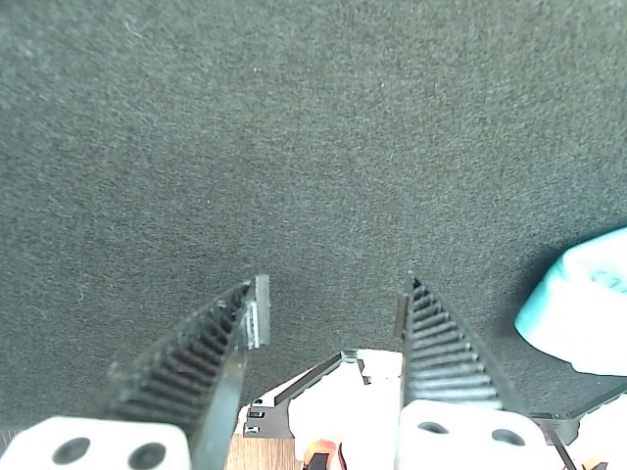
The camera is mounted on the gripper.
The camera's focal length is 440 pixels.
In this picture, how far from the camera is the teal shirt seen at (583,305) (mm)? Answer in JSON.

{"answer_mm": 209}

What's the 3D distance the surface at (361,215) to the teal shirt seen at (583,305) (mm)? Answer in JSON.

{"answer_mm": 114}

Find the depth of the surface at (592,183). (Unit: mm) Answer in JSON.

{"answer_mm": 198}

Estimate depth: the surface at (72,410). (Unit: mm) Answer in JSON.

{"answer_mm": 254}

